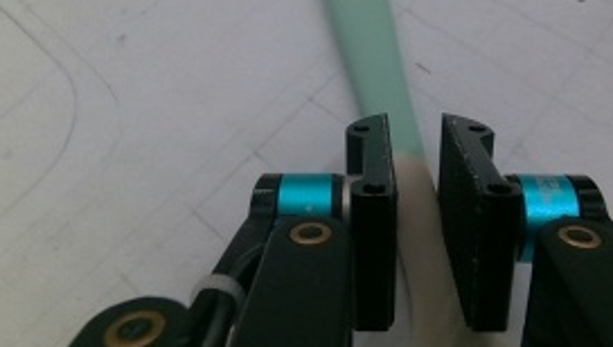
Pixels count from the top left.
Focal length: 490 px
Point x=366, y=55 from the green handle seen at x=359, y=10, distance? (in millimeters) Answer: 16 millimeters.
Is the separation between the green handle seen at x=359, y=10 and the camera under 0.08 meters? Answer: No.
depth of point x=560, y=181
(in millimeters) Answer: 73 millimeters.
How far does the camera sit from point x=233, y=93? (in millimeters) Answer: 129 millimeters.
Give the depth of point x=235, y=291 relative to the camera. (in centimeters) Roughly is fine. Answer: 7 centimeters.
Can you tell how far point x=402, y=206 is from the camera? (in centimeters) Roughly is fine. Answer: 10 centimeters.
